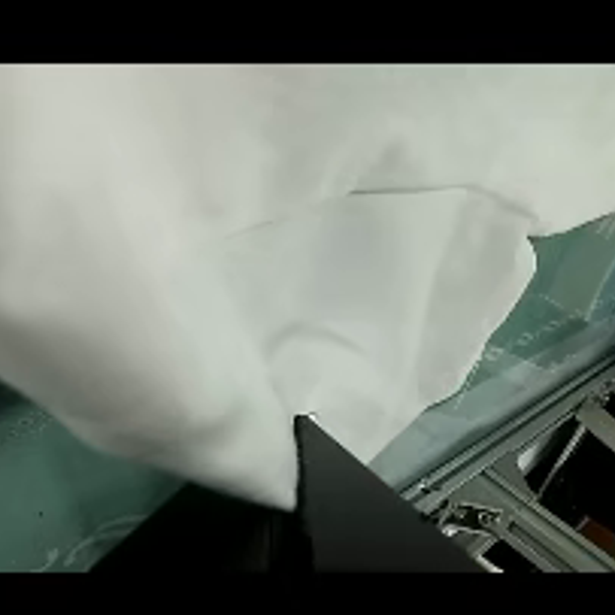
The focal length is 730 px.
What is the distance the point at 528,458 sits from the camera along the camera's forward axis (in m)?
0.549

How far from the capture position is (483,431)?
16.38 inches

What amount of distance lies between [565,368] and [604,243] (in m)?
0.120

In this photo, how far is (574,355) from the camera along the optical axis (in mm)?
483

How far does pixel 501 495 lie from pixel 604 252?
5.62 inches

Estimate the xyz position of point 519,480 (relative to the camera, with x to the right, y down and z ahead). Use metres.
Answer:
(0.117, 0.095, 0.399)

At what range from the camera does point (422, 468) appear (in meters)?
0.367

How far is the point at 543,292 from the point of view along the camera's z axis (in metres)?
0.354

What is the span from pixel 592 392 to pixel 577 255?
8.12 inches

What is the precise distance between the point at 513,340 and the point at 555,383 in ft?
0.482

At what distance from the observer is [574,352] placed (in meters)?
0.476

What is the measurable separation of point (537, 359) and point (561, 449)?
0.205 m

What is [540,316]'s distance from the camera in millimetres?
374

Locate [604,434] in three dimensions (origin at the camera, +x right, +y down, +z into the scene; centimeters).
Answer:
(21.4, 9.2, 52.5)

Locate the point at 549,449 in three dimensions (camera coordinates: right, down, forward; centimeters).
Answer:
(19.7, 11.6, 59.0)

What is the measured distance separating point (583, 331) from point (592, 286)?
5.4cm

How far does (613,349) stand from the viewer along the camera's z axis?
1.873ft

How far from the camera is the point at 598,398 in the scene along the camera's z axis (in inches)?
21.39
